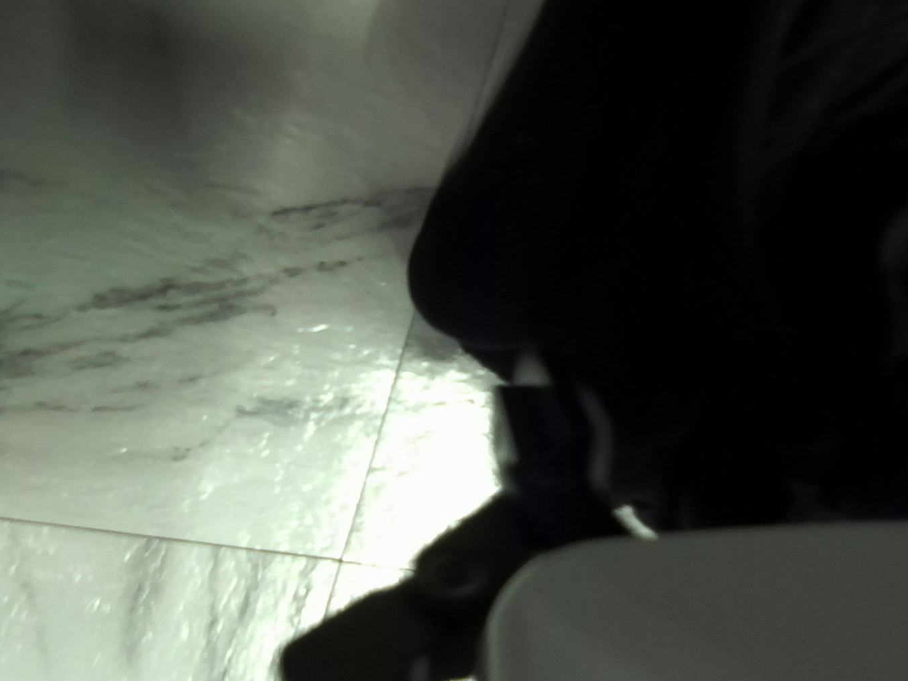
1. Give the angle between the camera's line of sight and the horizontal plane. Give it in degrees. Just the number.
65
